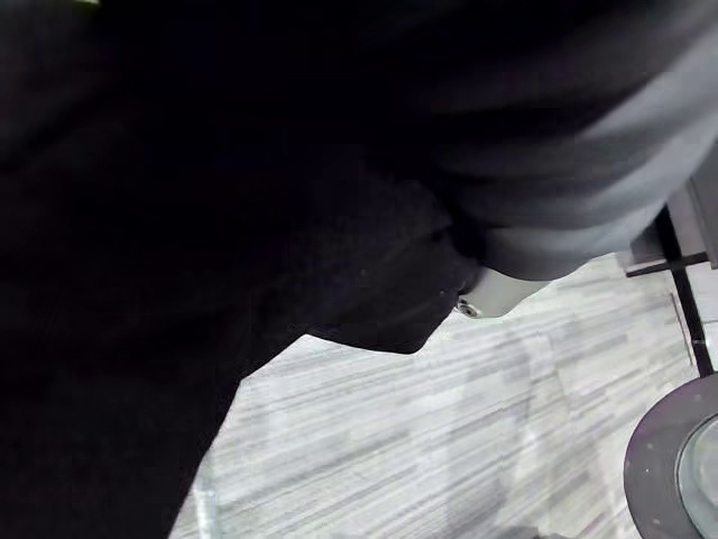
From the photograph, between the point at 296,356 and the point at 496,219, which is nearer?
the point at 496,219

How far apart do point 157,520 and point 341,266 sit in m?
0.064

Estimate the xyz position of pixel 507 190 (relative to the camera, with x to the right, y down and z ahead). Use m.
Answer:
(0.028, -0.018, 0.067)

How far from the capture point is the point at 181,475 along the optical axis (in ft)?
0.227

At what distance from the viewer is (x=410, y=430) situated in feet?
2.282

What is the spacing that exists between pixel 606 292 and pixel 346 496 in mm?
1090

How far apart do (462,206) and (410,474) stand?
72.0 centimetres

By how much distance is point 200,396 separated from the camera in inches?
2.67

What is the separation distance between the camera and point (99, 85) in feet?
0.274

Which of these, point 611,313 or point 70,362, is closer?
point 70,362

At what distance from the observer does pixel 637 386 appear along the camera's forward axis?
1.110 metres

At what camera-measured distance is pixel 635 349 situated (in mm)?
1164

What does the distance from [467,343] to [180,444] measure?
0.824 metres

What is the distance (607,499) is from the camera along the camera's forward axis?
0.909m

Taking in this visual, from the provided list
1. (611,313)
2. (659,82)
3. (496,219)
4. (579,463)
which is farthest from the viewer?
(611,313)

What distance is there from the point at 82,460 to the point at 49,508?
0.045 feet

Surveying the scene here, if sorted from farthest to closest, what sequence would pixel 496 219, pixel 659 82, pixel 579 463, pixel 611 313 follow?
pixel 611 313, pixel 579 463, pixel 496 219, pixel 659 82

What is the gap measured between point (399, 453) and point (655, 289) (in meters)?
1.316

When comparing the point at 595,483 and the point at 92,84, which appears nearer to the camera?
the point at 92,84

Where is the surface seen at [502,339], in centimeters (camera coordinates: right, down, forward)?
(35.0, 15.4, 88.4)

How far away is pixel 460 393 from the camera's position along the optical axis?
30.67 inches

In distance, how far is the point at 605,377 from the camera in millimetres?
1040

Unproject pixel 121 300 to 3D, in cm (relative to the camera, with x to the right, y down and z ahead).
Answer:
(-4.9, 0.4, 6.7)
